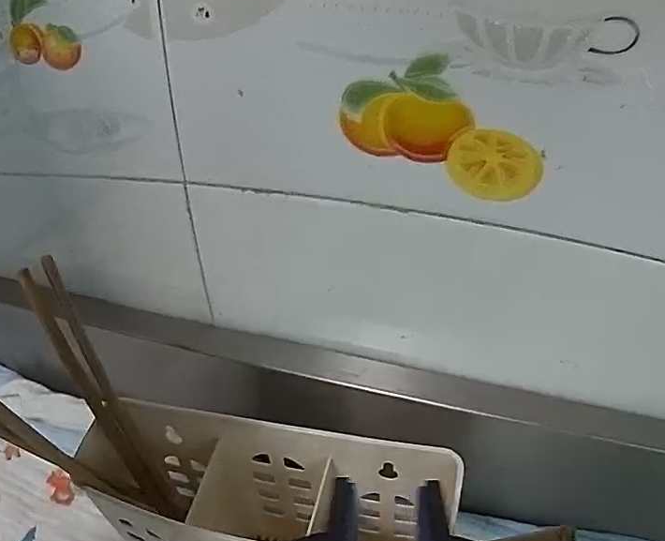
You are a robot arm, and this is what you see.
- please estimate depth for the surface at (517, 441)
Measure in inches. Roughly is fine.
- 13 inches
- Check whether the distance from the camera to the surface at (186, 173) is below 9 inches. Return a boolean.
- False
- When you look at this picture and think about how far things are from the camera, which would you say is nearer, the surface at (364, 300) or the surface at (272, 118)?
- The surface at (272, 118)
- distance from camera to the surface at (247, 314)? Measure in inches. Roughly is fine.
- 15 inches
- Could you figure out which of the surface at (563, 64) and the surface at (155, 1) is farther away?
- The surface at (155, 1)
- How far is the surface at (272, 118) to the surface at (186, 173)? Measure in inches. Roughly is fine.
- 3 inches
